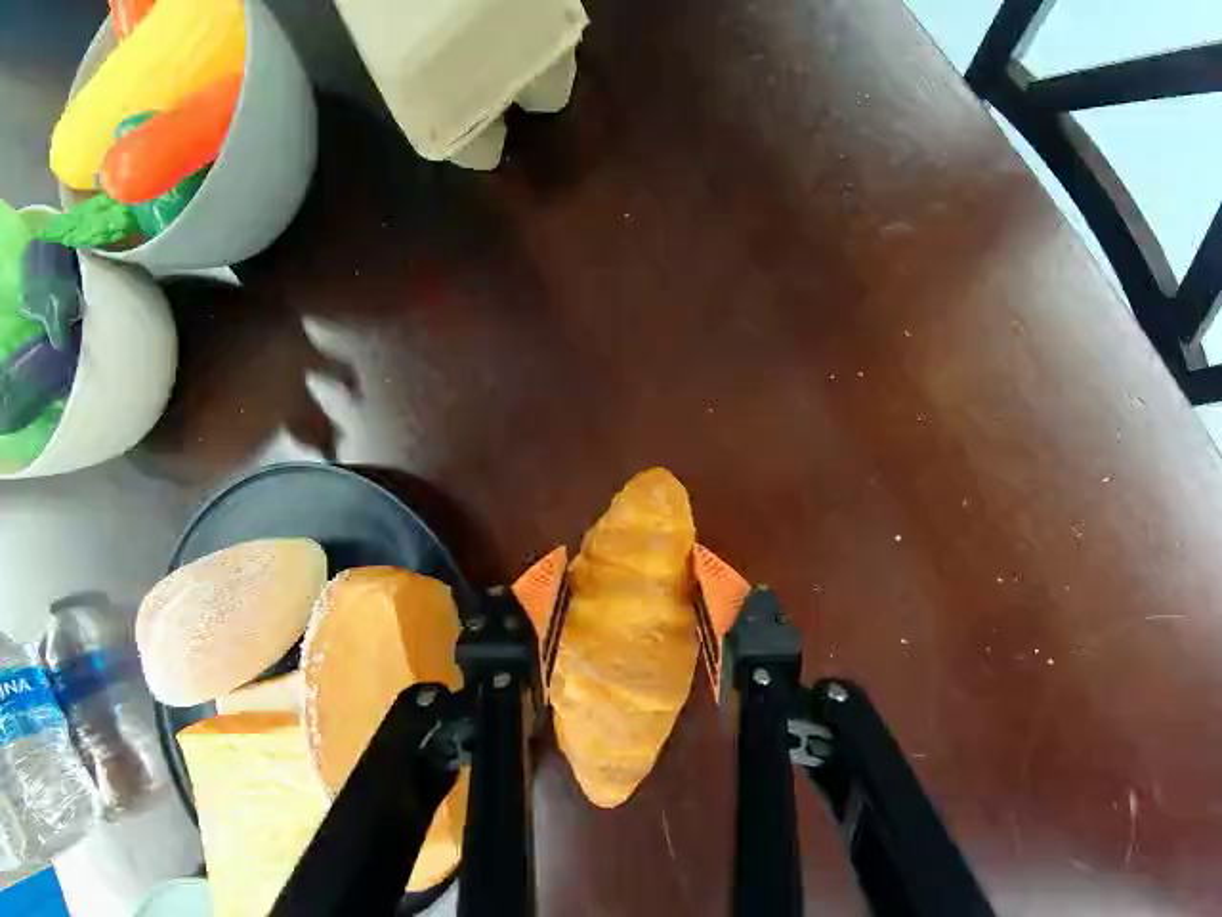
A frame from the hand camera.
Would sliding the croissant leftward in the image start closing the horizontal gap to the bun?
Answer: yes
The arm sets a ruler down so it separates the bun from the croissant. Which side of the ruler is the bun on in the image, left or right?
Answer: left
